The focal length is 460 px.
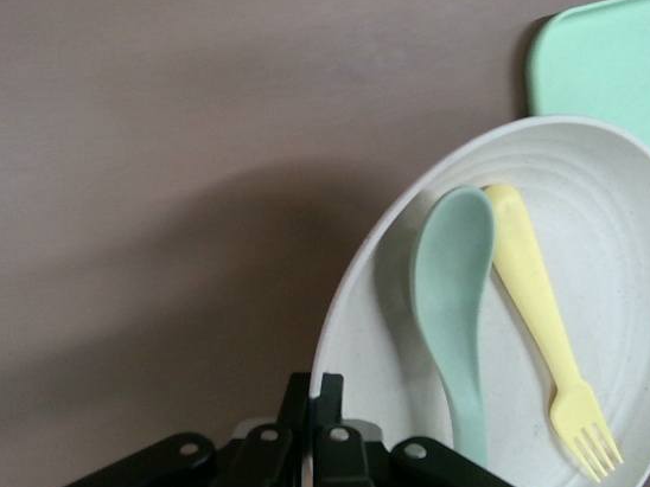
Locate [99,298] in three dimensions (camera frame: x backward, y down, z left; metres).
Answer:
(-0.236, 0.028, 0.114)

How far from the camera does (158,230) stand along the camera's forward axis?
238 millimetres

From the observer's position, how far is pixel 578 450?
0.667 ft

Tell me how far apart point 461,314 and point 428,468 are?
0.072 metres

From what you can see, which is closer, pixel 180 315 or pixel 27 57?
pixel 27 57

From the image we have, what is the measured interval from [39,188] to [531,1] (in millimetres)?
301

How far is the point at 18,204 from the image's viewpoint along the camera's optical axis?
215 millimetres

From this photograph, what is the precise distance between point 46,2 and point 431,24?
7.62 inches

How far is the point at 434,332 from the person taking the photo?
0.163m

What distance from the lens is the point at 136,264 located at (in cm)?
23.9

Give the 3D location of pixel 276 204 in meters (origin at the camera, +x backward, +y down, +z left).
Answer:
(-0.257, -0.022, 0.026)

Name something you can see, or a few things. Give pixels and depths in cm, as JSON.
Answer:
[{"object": "spoon", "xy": [458, 299], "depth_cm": 16.3}, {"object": "plate", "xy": [625, 241], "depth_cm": 19.2}, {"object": "fork", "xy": [542, 312], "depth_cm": 18.2}]

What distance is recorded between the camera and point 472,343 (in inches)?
6.62

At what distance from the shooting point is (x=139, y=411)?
25.6cm

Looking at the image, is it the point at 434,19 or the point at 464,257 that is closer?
the point at 464,257

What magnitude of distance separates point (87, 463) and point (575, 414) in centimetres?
24.9

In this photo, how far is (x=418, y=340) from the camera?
0.577 feet

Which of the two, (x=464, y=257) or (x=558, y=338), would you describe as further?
(x=558, y=338)
